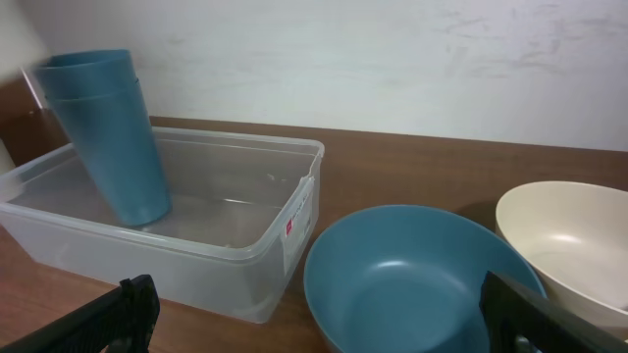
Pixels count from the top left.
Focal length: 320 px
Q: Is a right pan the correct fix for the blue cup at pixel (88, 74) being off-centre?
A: no
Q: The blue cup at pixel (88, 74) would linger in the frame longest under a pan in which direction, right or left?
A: left
